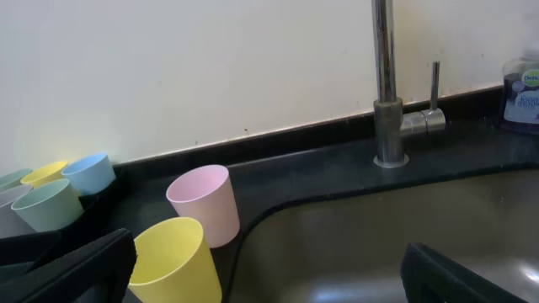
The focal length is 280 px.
Carrying the faucet to the pink cup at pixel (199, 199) means a horizontal move to the left in the frame.
The pink cup is the target; the vertical direction the faucet needs to travel in the image is down.
